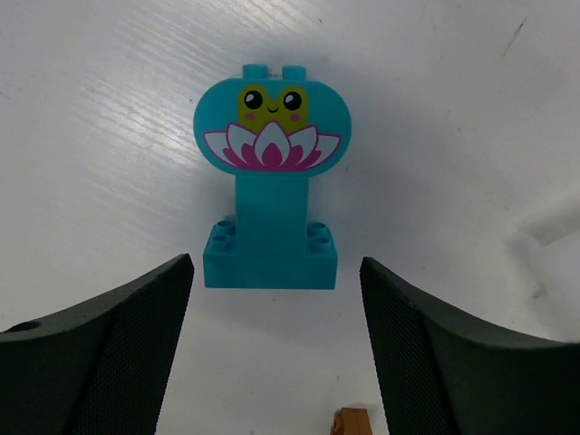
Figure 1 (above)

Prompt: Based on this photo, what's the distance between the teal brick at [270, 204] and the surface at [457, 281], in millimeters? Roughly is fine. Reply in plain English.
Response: Around 131 millimeters, point to point.

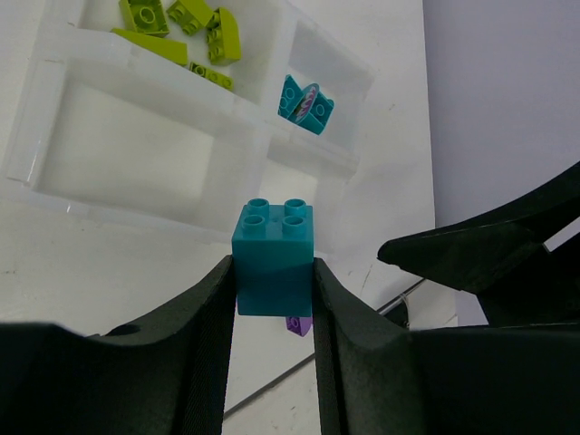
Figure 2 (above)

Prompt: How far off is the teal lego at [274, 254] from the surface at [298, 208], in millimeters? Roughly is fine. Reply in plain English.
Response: Around 23 millimeters, point to point.

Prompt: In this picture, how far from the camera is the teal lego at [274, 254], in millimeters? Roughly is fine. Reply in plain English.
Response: Estimated at 133 millimeters.

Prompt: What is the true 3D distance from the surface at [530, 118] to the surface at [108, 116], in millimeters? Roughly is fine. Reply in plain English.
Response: About 621 millimeters.

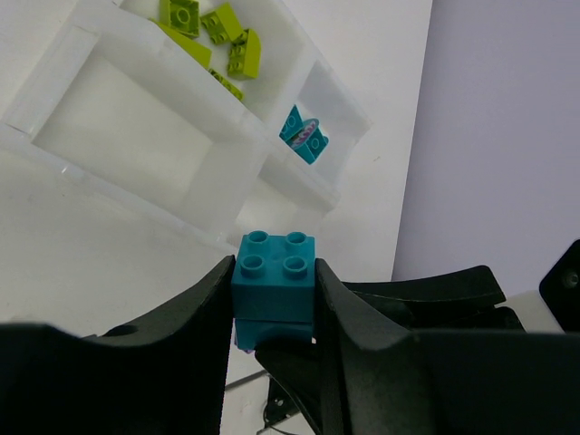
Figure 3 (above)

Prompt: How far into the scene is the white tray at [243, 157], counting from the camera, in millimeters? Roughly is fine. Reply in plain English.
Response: That's 350 millimeters.

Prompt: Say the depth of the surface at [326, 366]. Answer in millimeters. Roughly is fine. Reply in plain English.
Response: It's roughly 90 millimeters from the lens.

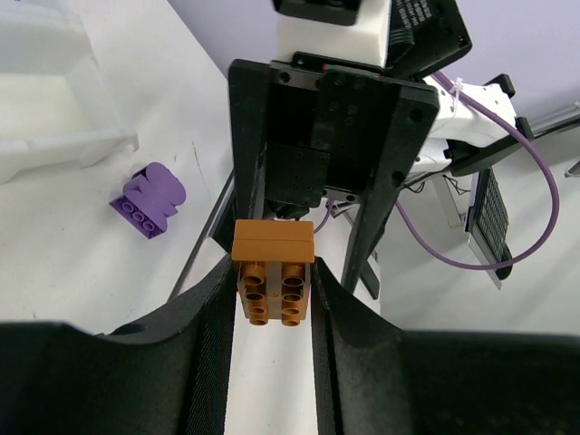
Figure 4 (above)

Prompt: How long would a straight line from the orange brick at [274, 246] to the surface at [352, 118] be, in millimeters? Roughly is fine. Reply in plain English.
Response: Roughly 92 millimeters.

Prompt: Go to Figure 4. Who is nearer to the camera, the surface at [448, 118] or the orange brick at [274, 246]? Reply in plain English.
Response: Looks like the orange brick at [274, 246].

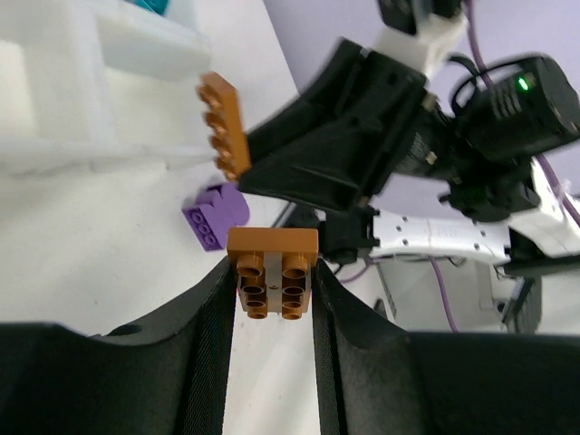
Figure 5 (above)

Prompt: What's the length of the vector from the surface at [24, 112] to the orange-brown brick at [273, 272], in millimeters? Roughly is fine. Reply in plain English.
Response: 283 millimeters or so.

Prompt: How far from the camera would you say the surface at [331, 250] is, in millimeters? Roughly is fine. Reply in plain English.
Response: Its depth is about 526 millimeters.

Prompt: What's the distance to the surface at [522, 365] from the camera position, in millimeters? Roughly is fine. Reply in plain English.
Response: Around 32 millimeters.

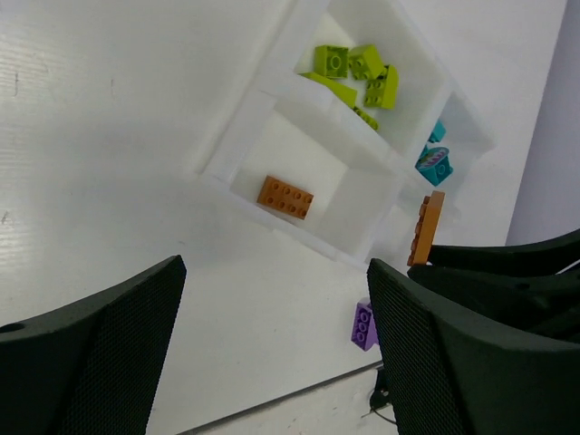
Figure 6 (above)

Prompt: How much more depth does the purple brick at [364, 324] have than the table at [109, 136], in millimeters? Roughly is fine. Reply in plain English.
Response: Around 218 millimeters deeper.

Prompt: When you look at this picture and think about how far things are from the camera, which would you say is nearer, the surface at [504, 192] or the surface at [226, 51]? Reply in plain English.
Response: The surface at [226, 51] is nearer.

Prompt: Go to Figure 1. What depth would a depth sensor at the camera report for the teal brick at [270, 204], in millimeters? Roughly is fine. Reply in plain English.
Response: Estimated at 154 millimeters.

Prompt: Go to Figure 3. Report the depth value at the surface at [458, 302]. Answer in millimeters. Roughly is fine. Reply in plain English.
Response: I'd estimate 177 millimeters.

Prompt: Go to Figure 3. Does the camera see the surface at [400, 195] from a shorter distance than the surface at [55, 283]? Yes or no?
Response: No

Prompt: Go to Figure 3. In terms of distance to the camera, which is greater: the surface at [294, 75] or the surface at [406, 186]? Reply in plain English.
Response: The surface at [406, 186] is farther.

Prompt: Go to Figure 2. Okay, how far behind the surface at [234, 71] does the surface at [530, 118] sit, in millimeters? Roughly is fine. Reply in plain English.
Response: I'd say 199 millimeters.

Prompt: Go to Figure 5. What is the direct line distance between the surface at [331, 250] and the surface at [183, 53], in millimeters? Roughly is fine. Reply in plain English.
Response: About 321 millimeters, straight-line.

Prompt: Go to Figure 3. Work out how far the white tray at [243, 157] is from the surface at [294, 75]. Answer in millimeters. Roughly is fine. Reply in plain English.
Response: Close to 102 millimeters.

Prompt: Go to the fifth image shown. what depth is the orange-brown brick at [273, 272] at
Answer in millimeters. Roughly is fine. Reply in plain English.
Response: It's about 132 millimeters away.

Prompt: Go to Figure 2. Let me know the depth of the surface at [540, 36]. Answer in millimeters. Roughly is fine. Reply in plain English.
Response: That's 536 millimeters.

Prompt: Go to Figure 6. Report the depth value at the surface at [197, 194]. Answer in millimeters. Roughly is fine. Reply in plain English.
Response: Its depth is about 352 millimeters.

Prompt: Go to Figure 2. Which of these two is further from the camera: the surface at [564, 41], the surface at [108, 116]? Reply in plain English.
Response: My answer is the surface at [564, 41].

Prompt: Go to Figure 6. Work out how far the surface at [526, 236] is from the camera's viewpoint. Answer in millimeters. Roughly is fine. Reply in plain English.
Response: I'd say 723 millimeters.

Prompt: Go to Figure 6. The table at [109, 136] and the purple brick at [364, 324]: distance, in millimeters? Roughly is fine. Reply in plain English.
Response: It's about 408 millimeters.

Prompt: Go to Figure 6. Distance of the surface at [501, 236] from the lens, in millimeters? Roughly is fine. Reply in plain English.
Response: 710 millimeters, roughly.

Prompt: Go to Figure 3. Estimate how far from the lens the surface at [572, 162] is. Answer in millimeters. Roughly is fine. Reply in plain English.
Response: Roughly 557 millimeters.

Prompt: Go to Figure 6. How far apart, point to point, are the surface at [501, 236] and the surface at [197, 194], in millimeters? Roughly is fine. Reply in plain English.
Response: Around 635 millimeters, point to point.

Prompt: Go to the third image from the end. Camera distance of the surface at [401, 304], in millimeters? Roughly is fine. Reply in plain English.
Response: Somewhere near 1327 millimeters.

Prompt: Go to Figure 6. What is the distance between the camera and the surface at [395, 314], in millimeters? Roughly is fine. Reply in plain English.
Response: Somewhere near 111 millimeters.

